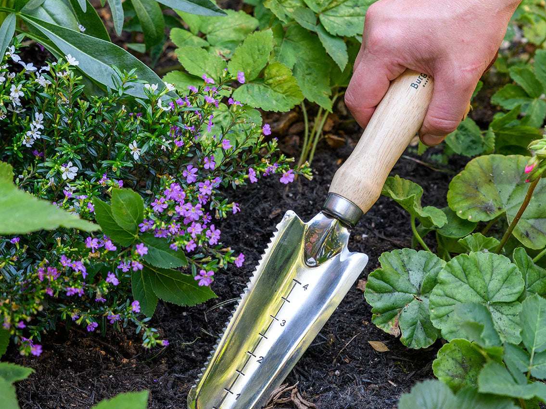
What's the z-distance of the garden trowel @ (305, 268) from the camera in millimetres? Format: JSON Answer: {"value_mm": 547}
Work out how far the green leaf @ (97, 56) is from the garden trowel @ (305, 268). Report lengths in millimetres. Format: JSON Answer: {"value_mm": 181}
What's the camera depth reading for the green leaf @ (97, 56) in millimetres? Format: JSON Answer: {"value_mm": 536}
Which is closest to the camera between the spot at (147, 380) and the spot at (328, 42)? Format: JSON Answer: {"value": "spot at (147, 380)"}
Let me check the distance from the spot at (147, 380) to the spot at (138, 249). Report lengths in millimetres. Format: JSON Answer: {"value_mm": 92}
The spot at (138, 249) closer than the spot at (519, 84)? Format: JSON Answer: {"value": true}
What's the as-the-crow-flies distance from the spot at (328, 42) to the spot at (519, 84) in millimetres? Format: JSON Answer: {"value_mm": 164}
